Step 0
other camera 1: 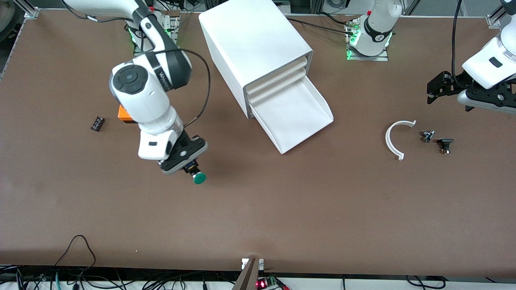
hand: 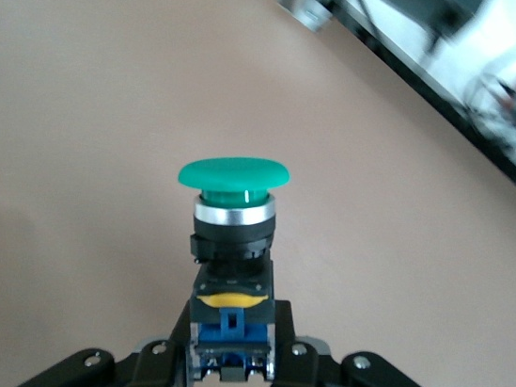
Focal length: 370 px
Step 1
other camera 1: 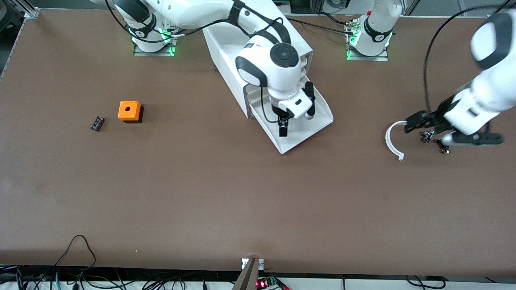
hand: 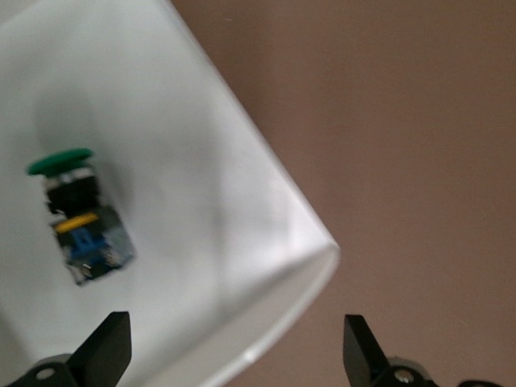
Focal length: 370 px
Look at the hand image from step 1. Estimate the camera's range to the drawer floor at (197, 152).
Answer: About 255 millimeters
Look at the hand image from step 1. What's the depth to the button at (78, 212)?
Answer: About 221 millimeters
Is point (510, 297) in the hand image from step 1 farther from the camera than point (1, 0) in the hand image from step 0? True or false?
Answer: False
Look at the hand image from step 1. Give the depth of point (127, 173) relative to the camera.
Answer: About 252 millimeters
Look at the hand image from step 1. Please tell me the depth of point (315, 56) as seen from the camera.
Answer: About 325 millimeters
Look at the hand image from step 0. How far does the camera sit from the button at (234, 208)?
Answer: About 119 millimeters
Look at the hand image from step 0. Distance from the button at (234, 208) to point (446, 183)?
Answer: About 407 millimeters
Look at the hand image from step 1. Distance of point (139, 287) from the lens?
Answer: About 256 millimeters
